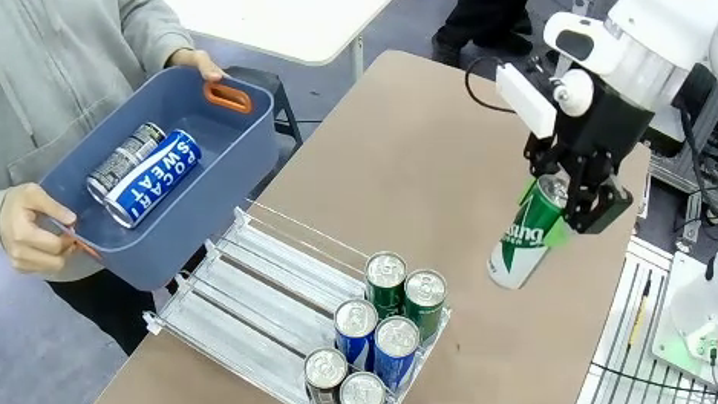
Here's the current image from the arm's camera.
[request] Exceeds 4.2 inches in width: the green can located at (426, 291)?
Options: No | Yes
[reply] No
[request] What's the range from the camera to the green can located at (426, 291)?
Options: 25.6 inches | 67.8 inches | 41.7 inches
[reply] 25.6 inches
[request] In three-dimensional space, how far apart are the green can located at (426, 291) and the blue bin located at (228, 115)?
Options: 14.2 inches | 29.4 inches
[reply] 14.2 inches
